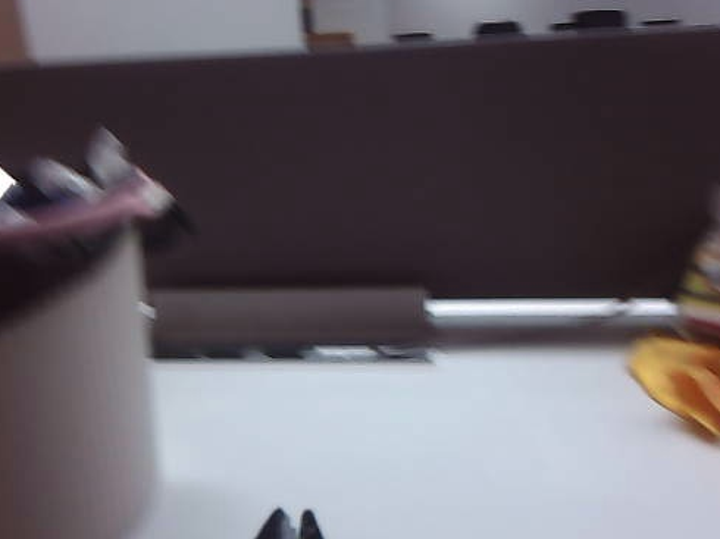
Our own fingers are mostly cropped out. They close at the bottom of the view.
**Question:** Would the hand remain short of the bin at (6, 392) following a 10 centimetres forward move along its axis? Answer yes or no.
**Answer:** Yes

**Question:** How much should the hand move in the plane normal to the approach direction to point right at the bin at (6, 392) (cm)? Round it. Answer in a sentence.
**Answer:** In gripper coordinates, pointing the fingers straight at the bin at (6, 392) calls for a shift of 21 centimetres left and 21 centimetres down.

